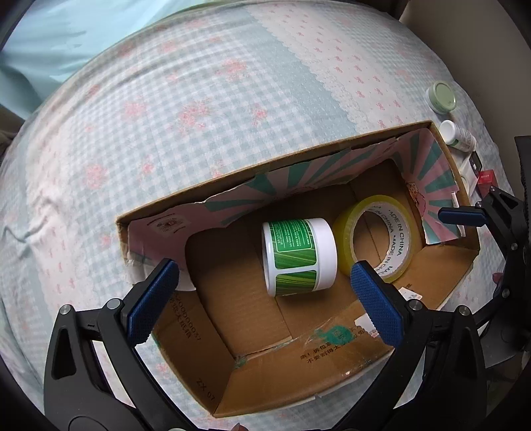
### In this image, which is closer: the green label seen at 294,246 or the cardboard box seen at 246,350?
The green label is nearer.

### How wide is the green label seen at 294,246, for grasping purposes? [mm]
Around 33 mm across.

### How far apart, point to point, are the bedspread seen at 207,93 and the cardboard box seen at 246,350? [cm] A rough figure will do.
Looks like 34 cm.

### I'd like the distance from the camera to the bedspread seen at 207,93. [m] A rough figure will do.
It's about 0.26 m away.

